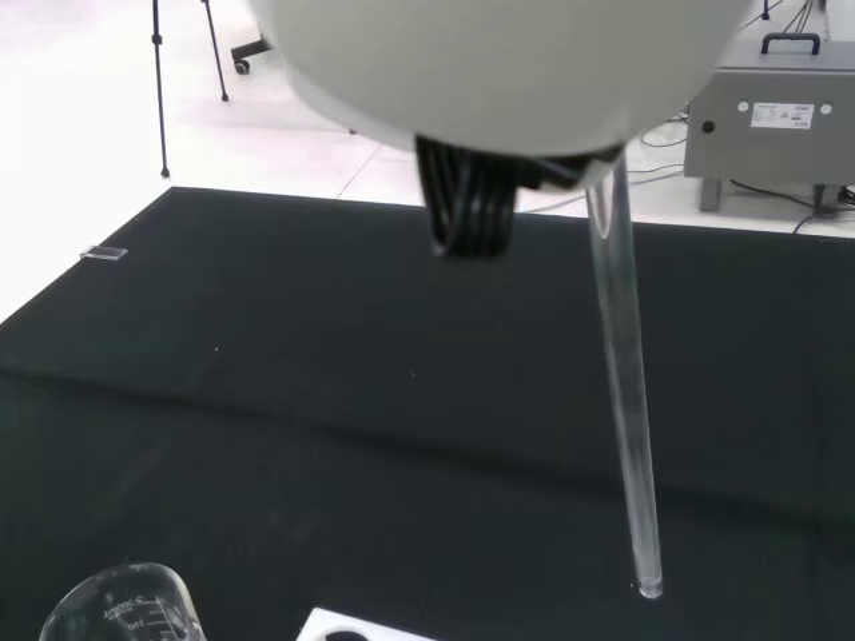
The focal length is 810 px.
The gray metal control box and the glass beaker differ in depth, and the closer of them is the glass beaker.
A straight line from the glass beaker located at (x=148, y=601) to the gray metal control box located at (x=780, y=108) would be 2014 mm long.
